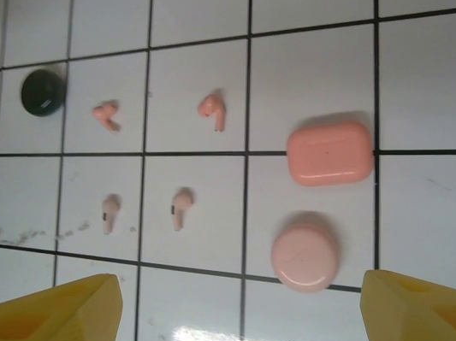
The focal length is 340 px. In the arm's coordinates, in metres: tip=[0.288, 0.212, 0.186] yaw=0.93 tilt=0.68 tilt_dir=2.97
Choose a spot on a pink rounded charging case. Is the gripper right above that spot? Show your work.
Pink rounded charging case: pixel (304, 255)
Where the gripper would land: (314, 238)
Offset right in the picture ≈ -0.007 m
Offset up in the picture ≈ -0.012 m
Picture right, in the arm's axes = (cos(yaw), sin(yaw)) = (cos(0.93), sin(0.93)) = (0.598, 0.802)
Picture up, in the arm's axes = (-sin(yaw), cos(yaw)) = (-0.802, 0.598)
Move = offset right × picture right + offset up × picture up = -0.007 × (0.598, 0.802) + (-0.012) × (-0.802, 0.598) = (0.005, -0.013) m
Goal = tip + move = (0.288, 0.212) + (0.005, -0.013) = (0.293, 0.199) m
Length of the move = √(0.005² + (-0.013)²) = 0.014 m
Lined up (within 0.02 m)? 0.014 < 0.02, so yes
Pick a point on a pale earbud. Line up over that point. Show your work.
Pale earbud: pixel (212, 105)
Where the gripper would land: (314, 238)
Offset right in the picture ≈ -0.079 m
Offset up in the picture ≈ 0.107 m
Picture right, in the arm's axes = (cos(yaw), sin(yaw)) = (cos(0.93), sin(0.93)) = (0.598, 0.802)
Picture up, in the arm's axes = (-sin(yaw), cos(yaw)) = (-0.802, 0.598)
Move = offset right × picture right + offset up × picture up = -0.079 × (0.598, 0.802) + 0.107 × (-0.802, 0.598) = (-0.133, 0.001) m
Goal = tip + move = (0.288, 0.212) + (-0.133, 0.001) = (0.155, 0.213) m
Length of the move = √((-0.133)² + 0.001²) = 0.133 m
Lined up to begin with (within 0.02 m)? 0.133 ≥ 0.02, so no
